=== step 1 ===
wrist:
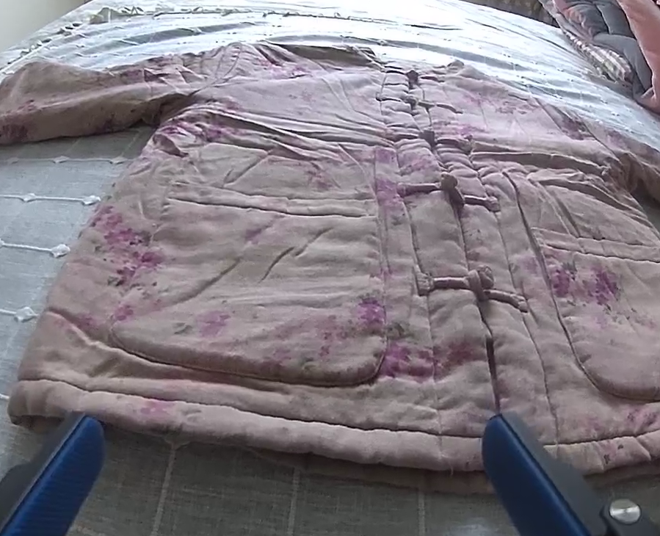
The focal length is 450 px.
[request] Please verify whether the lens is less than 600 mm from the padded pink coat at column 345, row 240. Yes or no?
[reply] Yes.
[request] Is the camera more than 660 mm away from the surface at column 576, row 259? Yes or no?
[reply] No.
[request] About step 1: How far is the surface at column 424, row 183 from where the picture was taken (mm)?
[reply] Approximately 430 mm.
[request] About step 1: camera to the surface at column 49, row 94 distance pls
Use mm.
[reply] Approximately 478 mm.
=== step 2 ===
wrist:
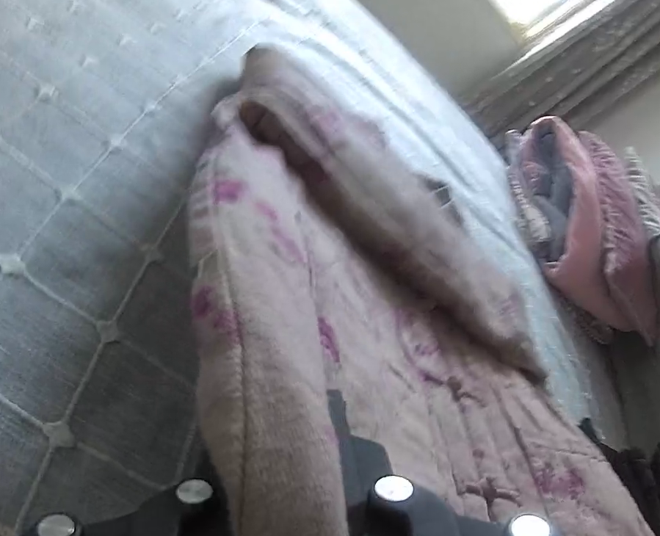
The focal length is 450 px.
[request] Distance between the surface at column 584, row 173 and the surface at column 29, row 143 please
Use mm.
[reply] Approximately 1483 mm.
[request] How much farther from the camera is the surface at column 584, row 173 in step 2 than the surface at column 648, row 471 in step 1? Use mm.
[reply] 1039 mm.
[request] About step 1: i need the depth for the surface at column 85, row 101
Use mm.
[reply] Approximately 458 mm.
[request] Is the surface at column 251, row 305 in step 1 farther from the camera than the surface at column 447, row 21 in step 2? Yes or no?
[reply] No.
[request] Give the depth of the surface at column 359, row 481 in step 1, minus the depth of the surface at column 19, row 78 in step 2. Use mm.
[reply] -40 mm.
